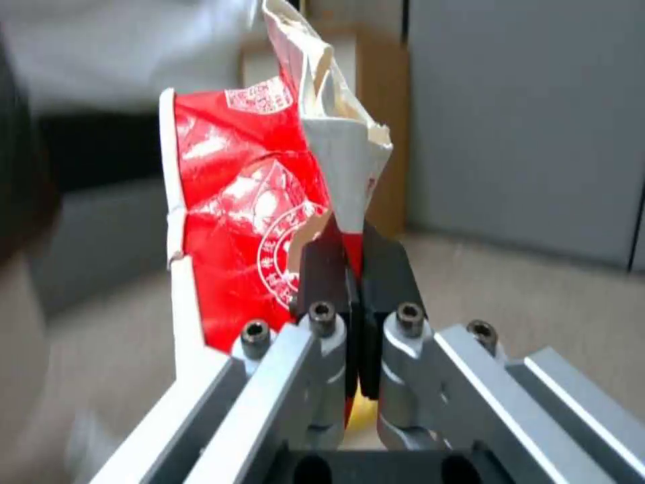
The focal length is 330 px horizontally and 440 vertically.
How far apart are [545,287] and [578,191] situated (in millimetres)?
194

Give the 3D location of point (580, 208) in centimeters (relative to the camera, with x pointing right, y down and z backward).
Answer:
(62.2, -6.0, -78.7)

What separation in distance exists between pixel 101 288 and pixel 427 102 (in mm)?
916

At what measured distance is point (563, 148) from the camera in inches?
30.93

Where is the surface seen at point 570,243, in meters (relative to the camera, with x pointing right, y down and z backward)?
(0.616, 0.003, -0.814)

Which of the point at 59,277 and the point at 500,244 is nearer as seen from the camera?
the point at 59,277

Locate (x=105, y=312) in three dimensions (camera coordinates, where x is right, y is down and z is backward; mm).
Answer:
(-497, 120, -734)

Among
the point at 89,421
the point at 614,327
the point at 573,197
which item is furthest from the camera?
the point at 573,197

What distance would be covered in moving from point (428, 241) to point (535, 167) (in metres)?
0.32

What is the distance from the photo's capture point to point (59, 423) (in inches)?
18.55

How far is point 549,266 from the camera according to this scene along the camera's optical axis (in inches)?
33.28

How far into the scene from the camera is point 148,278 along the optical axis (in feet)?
2.73

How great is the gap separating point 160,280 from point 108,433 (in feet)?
1.48

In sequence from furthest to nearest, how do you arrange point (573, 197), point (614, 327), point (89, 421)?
1. point (573, 197)
2. point (614, 327)
3. point (89, 421)

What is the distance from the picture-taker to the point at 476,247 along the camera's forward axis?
944 millimetres

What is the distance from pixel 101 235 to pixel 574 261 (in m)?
1.13

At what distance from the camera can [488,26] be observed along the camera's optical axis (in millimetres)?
825

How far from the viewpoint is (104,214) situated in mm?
714

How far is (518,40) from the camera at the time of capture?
79.5 centimetres

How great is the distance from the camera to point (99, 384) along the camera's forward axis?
54.0 centimetres

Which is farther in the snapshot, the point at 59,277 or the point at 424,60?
the point at 424,60

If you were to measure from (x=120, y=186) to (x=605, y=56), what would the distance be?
111.0 centimetres

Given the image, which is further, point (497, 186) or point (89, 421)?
point (497, 186)
